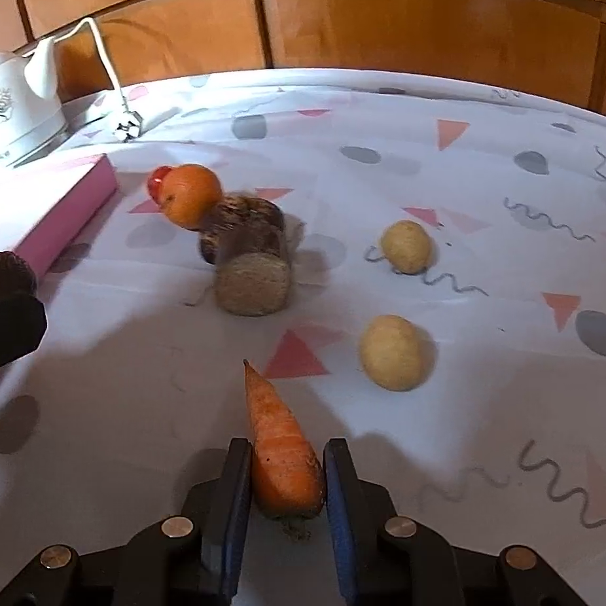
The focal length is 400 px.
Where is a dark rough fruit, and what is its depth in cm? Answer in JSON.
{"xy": [239, 209], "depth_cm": 20.2}
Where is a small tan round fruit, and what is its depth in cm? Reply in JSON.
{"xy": [392, 353], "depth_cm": 14.4}
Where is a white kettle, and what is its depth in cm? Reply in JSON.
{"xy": [6, 114], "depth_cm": 34.4}
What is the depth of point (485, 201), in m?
0.235
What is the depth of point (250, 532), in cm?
12.0
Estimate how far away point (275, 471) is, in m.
0.110
